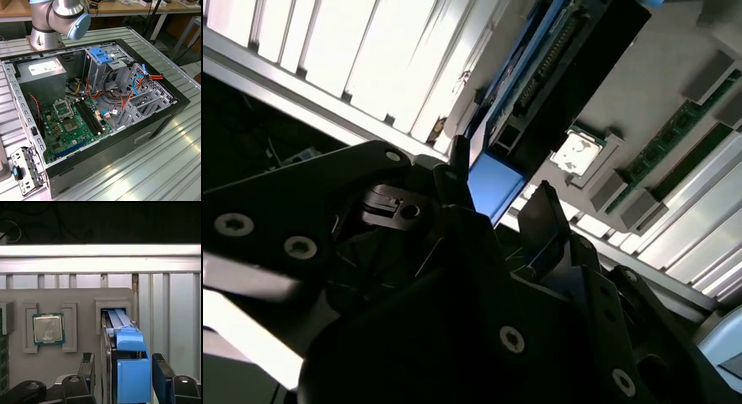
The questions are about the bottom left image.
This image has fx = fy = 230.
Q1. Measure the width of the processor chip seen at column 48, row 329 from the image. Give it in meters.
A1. 0.035

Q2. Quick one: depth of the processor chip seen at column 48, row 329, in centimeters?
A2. 27.5

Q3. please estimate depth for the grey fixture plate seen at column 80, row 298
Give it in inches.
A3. 11.3

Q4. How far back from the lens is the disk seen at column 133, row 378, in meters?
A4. 0.139

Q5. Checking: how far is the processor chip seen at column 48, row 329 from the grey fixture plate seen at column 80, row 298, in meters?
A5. 0.052

